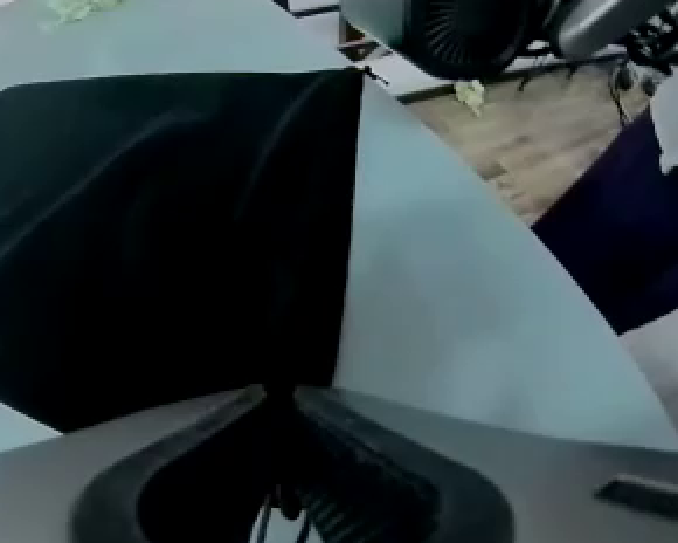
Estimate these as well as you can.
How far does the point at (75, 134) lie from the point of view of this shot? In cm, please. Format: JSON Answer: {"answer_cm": 18.1}
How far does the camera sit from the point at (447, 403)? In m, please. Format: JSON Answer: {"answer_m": 0.129}
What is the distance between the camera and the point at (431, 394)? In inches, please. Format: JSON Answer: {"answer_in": 5.1}
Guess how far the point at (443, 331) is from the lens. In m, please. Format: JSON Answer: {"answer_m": 0.143}
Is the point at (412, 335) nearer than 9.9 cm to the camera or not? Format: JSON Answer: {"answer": false}
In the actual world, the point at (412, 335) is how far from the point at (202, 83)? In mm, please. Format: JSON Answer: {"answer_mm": 212}
